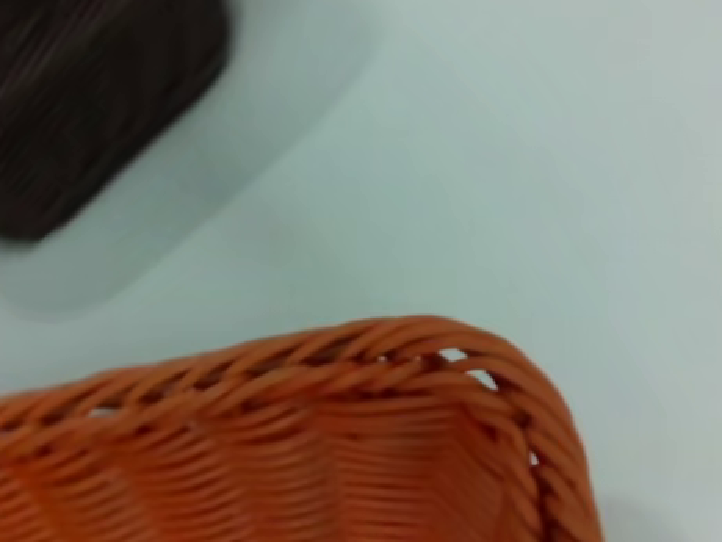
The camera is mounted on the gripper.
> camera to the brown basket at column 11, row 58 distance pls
11.5 in
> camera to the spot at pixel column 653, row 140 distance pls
14.7 in
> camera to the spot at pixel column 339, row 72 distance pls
16.1 in
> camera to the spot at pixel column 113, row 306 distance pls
14.6 in
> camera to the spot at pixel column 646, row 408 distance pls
13.0 in
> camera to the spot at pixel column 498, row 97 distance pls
15.4 in
